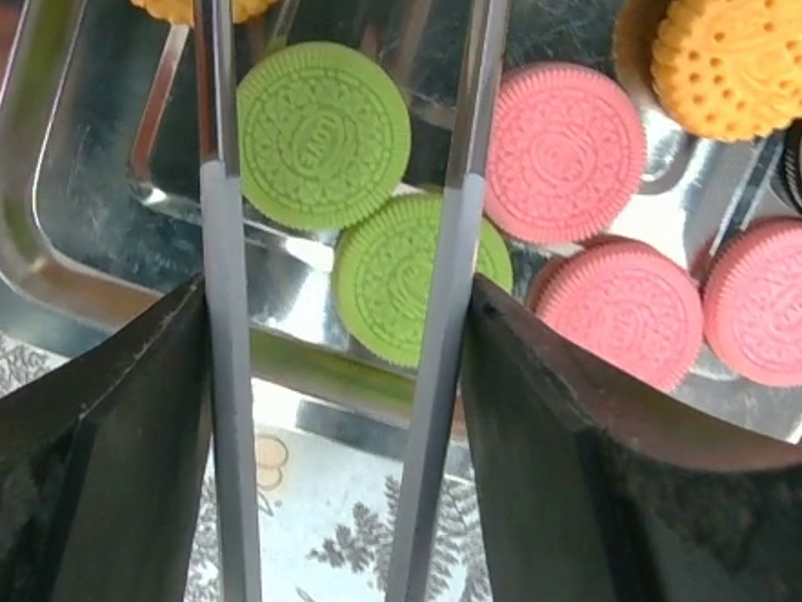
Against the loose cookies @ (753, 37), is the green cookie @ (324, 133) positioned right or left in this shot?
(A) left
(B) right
(A) left
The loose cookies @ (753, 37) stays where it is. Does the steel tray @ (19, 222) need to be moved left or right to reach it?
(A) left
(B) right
(B) right
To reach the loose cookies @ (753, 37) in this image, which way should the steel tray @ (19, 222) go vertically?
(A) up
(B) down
(A) up
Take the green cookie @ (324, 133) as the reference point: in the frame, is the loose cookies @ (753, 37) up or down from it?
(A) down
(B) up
(B) up
